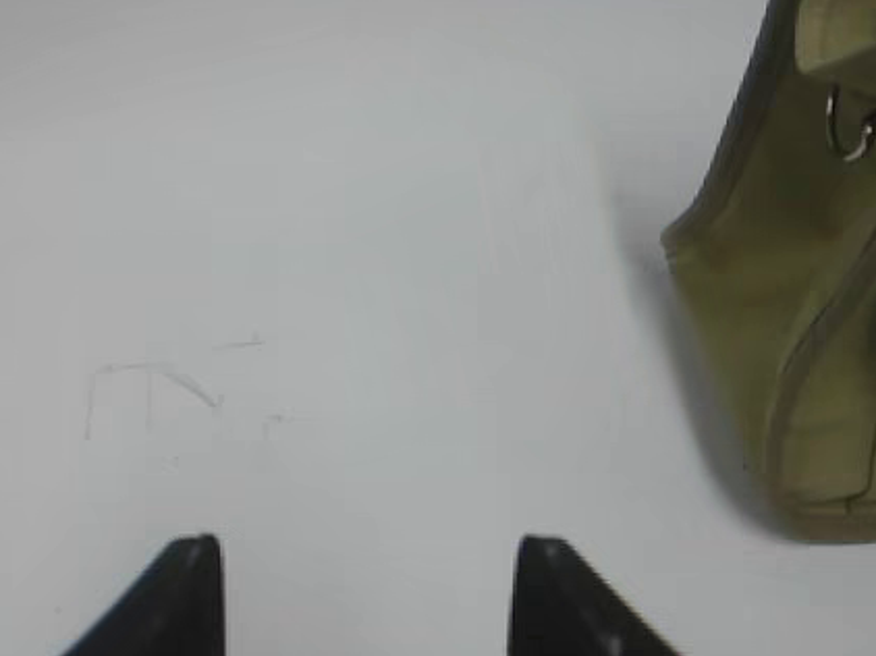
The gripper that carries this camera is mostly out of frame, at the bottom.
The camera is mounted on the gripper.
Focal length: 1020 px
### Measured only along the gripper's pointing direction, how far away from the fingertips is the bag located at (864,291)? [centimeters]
about 20.6 cm

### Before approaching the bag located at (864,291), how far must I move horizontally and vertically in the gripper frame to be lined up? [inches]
6.2 in to the right, then 1.0 in down

